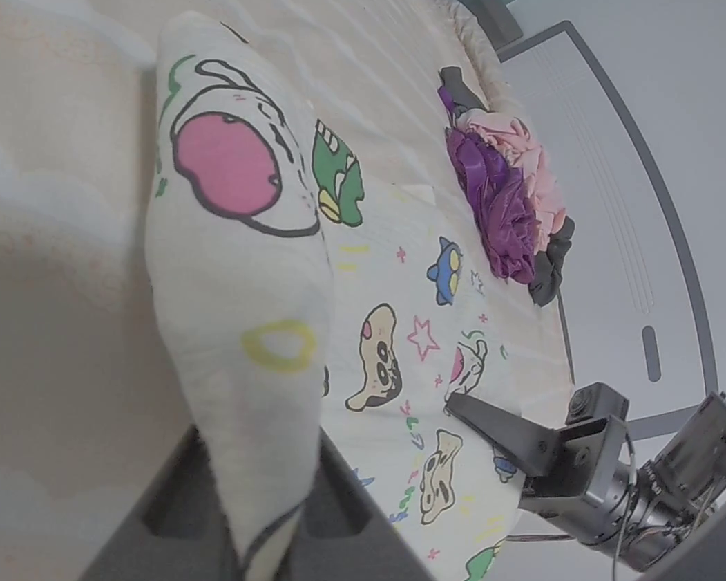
Tell me the distance from the camera to point 565,80.
A: 1.20 m B: 0.84 m C: 0.59 m D: 1.71 m
A
How far is point 56,340 from point 483,345?
A: 0.51 m B: 0.06 m C: 0.24 m D: 0.12 m
C
Can you tell me which is farther away, point 552,67 or point 500,105?
A: point 500,105 B: point 552,67
B
